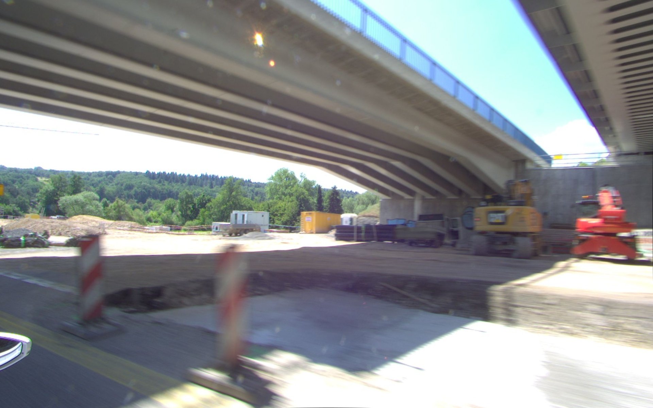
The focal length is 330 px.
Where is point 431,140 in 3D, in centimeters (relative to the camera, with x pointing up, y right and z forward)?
(346, 538, 1718)

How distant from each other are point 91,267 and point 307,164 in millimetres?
19690

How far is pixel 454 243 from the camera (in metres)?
24.5

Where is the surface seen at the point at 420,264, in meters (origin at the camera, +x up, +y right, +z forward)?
(-2.18, 3.91, 13.96)

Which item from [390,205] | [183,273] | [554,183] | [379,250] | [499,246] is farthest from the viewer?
[390,205]

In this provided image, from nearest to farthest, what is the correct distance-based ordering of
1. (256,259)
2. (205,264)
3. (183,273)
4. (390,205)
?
(183,273) → (205,264) → (256,259) → (390,205)

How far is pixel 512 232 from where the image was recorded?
16.1 metres

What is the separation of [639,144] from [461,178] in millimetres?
11397

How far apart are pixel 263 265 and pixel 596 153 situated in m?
24.9

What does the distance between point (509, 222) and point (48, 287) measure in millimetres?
17318

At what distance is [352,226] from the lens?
89.1 ft

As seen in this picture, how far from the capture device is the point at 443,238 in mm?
22262

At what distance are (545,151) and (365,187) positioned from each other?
1605 cm

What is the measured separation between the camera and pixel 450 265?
14052mm

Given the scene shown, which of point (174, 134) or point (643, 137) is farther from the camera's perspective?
point (643, 137)

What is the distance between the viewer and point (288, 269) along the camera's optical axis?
35.3 ft

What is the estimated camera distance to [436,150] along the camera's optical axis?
18.1 meters

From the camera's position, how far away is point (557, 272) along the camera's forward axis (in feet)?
40.4

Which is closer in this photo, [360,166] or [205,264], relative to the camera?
[205,264]

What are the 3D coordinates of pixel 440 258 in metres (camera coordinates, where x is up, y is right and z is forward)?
(-2.24, 5.51, 16.13)

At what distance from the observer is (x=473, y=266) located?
13.8m

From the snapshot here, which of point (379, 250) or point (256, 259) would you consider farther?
point (379, 250)

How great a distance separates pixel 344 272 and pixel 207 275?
4065mm
